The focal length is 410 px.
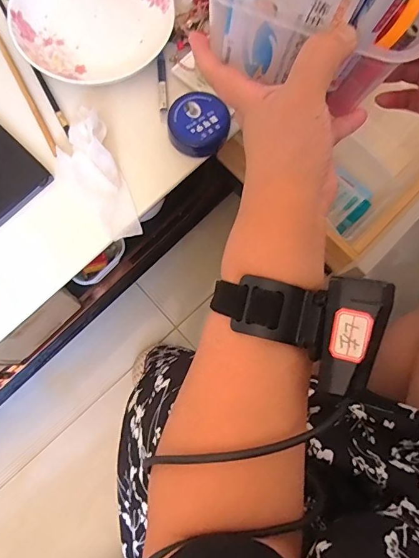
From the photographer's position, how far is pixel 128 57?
1.502 ft

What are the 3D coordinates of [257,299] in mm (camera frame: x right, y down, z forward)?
(28, 12, 248)

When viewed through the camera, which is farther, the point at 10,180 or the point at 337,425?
the point at 10,180

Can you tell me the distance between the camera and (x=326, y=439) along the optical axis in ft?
1.091

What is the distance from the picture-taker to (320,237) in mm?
268

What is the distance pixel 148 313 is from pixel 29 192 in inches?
18.11

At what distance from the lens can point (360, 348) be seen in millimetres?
238

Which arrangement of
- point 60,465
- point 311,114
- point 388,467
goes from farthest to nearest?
point 60,465 → point 388,467 → point 311,114

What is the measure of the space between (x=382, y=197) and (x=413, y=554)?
19.31 inches

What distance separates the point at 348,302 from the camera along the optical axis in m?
0.241

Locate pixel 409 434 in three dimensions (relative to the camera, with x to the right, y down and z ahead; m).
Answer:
(0.160, 0.125, 0.345)

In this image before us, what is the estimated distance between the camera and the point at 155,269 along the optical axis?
2.771ft

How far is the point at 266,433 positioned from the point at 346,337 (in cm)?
7.3

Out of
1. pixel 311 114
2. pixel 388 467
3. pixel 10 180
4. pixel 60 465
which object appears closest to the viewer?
pixel 311 114

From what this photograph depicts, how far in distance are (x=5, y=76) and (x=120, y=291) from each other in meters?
0.362

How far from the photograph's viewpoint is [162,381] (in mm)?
358

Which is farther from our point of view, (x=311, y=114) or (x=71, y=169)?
(x=71, y=169)

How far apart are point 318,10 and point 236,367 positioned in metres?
0.213

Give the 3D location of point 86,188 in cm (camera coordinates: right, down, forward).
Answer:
(-12.9, -9.5, 41.8)

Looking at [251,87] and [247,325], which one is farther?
[251,87]

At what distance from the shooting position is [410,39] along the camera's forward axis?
0.845 feet

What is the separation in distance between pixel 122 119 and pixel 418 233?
89.6cm

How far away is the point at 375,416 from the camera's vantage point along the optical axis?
1.134 ft
